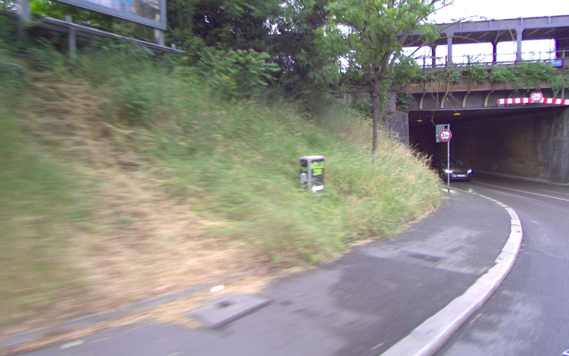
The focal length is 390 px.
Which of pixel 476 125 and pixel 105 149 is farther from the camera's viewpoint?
pixel 476 125

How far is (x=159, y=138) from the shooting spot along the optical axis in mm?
7214

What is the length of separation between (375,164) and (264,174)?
14.3ft

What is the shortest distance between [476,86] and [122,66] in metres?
19.2

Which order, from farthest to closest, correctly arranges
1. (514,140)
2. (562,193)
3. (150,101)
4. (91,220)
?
(514,140)
(562,193)
(150,101)
(91,220)

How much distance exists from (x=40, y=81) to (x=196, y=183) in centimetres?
422

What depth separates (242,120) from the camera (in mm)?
9736

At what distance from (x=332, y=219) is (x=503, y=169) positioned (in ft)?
91.9

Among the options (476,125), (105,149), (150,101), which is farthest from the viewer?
(476,125)

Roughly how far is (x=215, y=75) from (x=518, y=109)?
23.6 metres

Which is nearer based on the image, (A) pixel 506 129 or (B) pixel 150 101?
(B) pixel 150 101

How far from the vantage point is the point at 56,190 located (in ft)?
13.6

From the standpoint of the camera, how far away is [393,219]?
24.2 feet

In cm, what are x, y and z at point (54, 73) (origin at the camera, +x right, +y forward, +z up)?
(-475, 767, 207)

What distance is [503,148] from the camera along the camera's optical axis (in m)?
29.9

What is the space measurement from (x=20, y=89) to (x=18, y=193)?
372 cm

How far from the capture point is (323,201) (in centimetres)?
769

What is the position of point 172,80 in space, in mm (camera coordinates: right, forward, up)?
(-2956, 10001, 2468)

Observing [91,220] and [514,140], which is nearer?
[91,220]

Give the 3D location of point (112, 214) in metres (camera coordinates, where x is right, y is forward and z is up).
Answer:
(-2.13, 4.70, -0.44)

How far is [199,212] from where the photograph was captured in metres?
5.31

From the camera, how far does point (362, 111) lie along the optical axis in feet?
68.8

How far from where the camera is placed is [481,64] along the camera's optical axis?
834 inches
